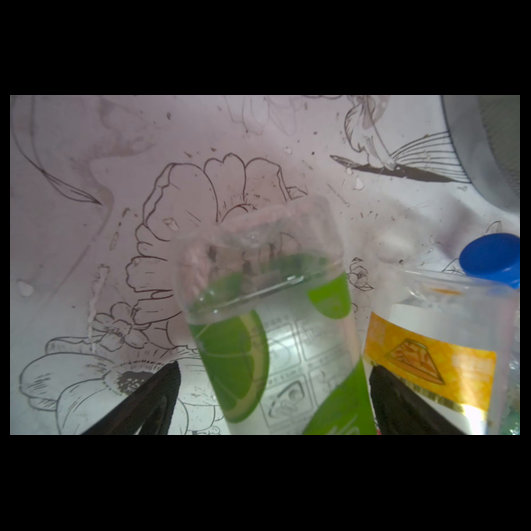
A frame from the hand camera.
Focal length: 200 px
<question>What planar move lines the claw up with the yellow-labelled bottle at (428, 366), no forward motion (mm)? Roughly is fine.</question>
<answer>Right 72 millimeters; up 7 millimeters.</answer>
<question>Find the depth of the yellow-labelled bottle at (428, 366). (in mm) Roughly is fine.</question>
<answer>91 millimeters.</answer>
